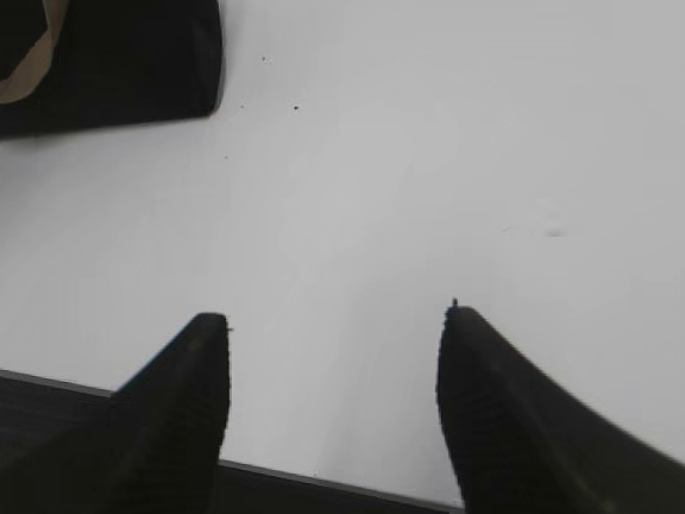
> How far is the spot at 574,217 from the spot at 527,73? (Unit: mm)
133 millimeters
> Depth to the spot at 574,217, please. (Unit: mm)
382 millimeters
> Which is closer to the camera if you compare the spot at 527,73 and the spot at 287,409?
the spot at 287,409
